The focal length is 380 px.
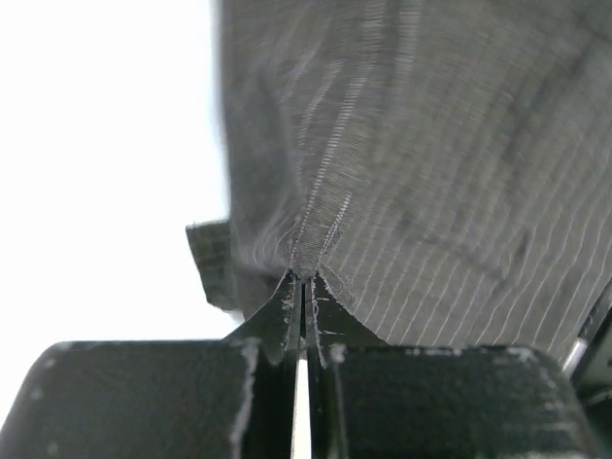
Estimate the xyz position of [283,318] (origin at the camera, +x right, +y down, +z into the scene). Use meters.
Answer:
(-0.006, 0.022, 0.092)

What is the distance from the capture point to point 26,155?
0.271 meters

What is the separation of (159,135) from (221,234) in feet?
0.270

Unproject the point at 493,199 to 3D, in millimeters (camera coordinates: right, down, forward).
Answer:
(134, -22, 267)

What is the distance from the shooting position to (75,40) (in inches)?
9.88

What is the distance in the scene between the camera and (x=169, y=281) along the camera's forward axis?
294 mm

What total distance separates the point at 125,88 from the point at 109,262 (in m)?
0.129

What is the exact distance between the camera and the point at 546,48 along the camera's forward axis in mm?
242

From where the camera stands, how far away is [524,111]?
0.253 meters

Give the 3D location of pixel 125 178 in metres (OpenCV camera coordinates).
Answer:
(-0.132, -0.038, 0.274)

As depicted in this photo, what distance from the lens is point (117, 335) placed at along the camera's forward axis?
12.08 inches

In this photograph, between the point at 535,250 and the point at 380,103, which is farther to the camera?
the point at 535,250

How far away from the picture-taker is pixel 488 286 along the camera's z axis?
27.7 centimetres

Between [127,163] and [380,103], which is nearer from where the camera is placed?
[380,103]

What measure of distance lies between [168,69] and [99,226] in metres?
0.127

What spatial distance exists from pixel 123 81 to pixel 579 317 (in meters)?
0.391

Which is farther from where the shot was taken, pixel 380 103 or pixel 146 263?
pixel 146 263

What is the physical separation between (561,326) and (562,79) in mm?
190

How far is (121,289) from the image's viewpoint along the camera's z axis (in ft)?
0.973

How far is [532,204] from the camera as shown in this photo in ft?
0.887

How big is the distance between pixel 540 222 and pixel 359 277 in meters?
0.147
